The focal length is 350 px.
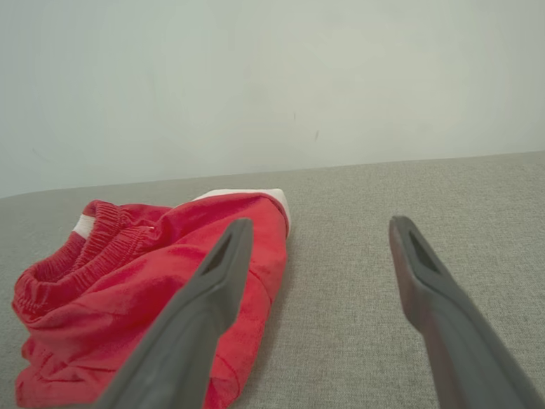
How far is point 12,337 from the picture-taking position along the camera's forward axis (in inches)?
11.27

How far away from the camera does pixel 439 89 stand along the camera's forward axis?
19.90 inches

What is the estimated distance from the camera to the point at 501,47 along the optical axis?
45.3 cm

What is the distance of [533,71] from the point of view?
0.454 m

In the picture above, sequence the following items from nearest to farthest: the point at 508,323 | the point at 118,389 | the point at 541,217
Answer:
the point at 118,389 → the point at 508,323 → the point at 541,217

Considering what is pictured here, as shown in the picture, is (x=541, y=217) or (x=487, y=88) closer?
(x=541, y=217)

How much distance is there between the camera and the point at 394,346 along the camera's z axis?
0.195 meters

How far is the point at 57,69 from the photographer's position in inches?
26.49

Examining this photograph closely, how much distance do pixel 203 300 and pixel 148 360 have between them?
17 mm

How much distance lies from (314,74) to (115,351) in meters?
0.476

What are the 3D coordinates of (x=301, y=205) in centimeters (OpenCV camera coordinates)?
(3.0, 0.1, 35.7)

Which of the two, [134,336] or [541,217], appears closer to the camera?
[134,336]

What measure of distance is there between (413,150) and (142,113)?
0.495 m

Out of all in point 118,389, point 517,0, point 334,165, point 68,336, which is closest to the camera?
point 118,389

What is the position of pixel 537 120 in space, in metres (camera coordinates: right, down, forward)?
(0.424, -0.135, 0.483)

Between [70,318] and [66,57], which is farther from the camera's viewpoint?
[66,57]

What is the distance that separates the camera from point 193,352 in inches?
2.84

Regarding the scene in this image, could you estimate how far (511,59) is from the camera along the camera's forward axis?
1.497ft

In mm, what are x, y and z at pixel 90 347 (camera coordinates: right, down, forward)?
(-100, 80, 211)

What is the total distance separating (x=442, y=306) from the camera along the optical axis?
0.073m

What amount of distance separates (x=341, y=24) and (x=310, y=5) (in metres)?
0.053

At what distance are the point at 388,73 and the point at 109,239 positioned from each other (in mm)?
451

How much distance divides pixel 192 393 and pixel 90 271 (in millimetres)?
197
